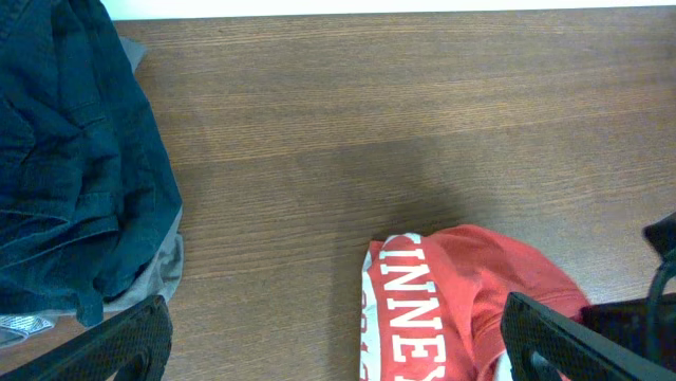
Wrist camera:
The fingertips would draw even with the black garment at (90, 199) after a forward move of 5.2 in.
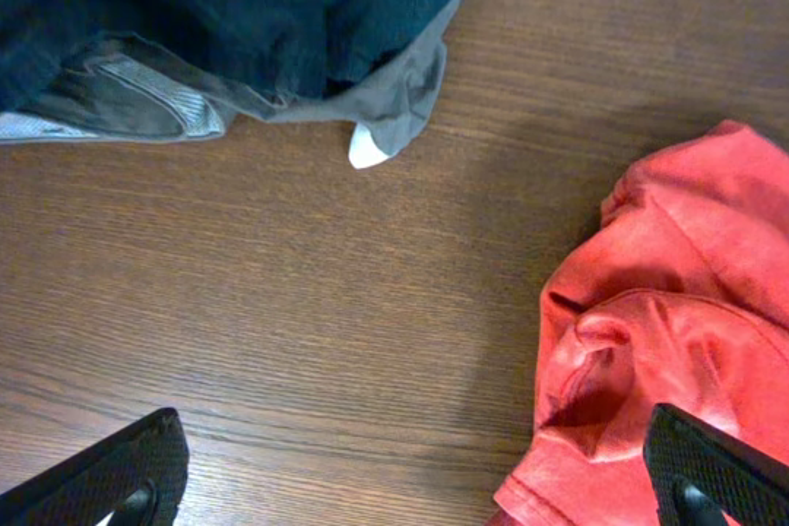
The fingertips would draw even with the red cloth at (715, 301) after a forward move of 3.4 in.
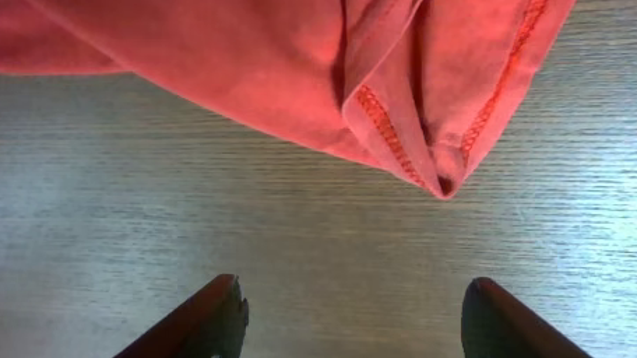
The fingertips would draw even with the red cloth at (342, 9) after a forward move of 3.4 in.
